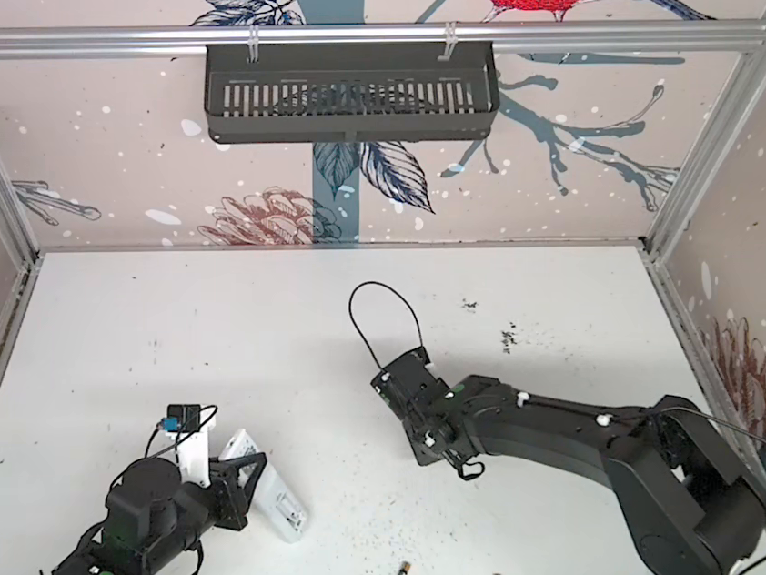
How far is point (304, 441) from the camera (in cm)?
98.9
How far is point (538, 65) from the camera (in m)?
1.028
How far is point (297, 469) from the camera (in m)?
0.951
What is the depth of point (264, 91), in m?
0.979
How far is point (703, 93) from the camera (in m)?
1.050
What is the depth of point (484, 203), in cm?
123.0
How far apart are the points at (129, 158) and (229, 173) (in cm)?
17.5
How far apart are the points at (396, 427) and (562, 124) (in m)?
0.578
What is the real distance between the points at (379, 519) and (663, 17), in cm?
82.6
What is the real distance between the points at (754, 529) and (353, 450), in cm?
54.2
